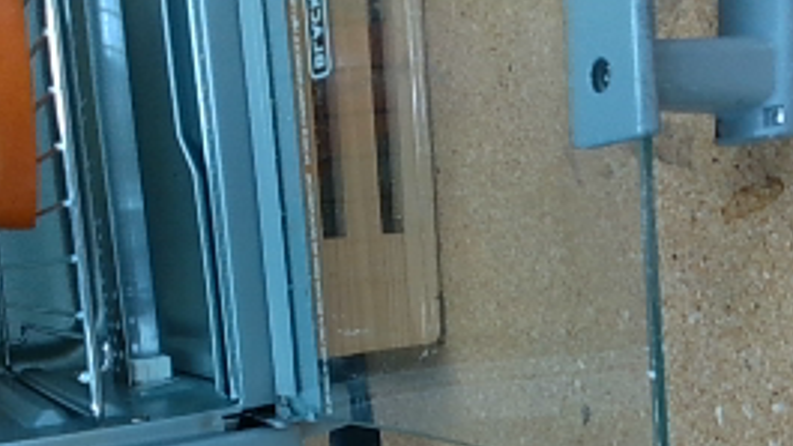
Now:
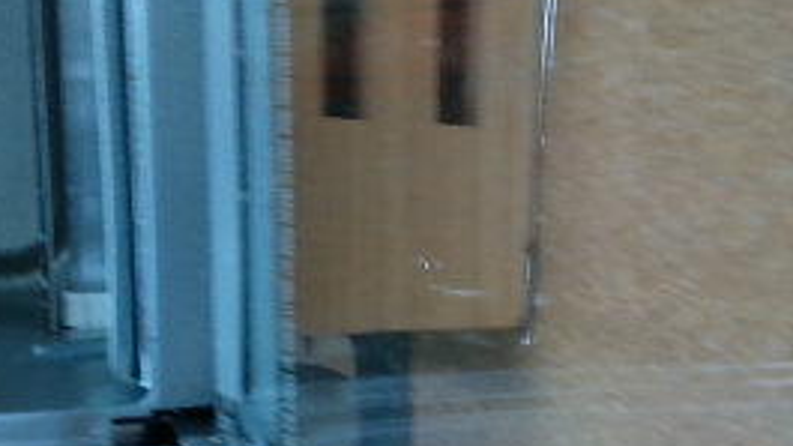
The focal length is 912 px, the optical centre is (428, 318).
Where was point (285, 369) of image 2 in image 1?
[324, 372]
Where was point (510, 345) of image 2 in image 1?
[432, 354]
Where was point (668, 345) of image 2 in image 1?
[516, 339]
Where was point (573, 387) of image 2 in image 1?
[470, 371]
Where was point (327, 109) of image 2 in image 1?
[324, 232]
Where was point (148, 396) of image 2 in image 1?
[238, 401]
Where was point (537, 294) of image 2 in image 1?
[446, 322]
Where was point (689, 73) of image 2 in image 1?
[509, 203]
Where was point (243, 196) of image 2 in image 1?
[289, 286]
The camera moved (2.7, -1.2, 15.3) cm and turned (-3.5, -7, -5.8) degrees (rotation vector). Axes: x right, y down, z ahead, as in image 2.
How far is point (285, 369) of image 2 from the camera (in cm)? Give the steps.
In image 1: (324, 372)
Lens distortion: small
Without the rotation = (324, 372) rotated by (3.5, 7, 5.8) degrees = (434, 311)
Disparity in x = 434 - 285 = 149 px
Pixels from centre = 434 - 428 = 6 px
Depth = (focal length * move right - pixels from centre * move ahead) / disparity = (912 * 2.7 - 6 * 15.3) / 149 = (2462.4 - 91.8) / 149 = 2370.6 / 149 = 15.9 cm
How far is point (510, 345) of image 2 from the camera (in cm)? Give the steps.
In image 1: (432, 354)
Lens distortion: small
Without the rotation = (432, 354) rotated by (3.5, 7, 5.8) degrees = (543, 304)
Disparity in y = 304 - 345 = -41 px
Pixels from centre = 304 - 318 = -14 px
Depth = (focal length * move down - pixels from centre * move ahead) / disparity = (912 * (-1.2) - (-14) * 15.3) / (-41) = (-1094.4 - (-214.2)) / (-41) = -880.2 / (-41) = 21.5 cm
